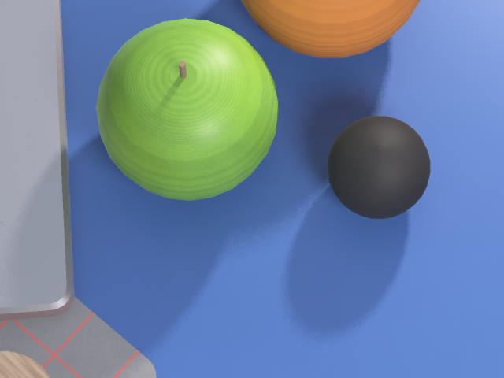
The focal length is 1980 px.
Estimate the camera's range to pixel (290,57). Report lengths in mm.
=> It's 804 mm away.
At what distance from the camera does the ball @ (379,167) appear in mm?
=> It's about 745 mm away.
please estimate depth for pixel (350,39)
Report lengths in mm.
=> 761 mm.
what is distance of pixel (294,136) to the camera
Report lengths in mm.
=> Roughly 792 mm.
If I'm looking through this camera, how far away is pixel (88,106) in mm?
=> That's 798 mm.
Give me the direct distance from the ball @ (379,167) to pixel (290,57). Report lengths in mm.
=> It's about 81 mm.
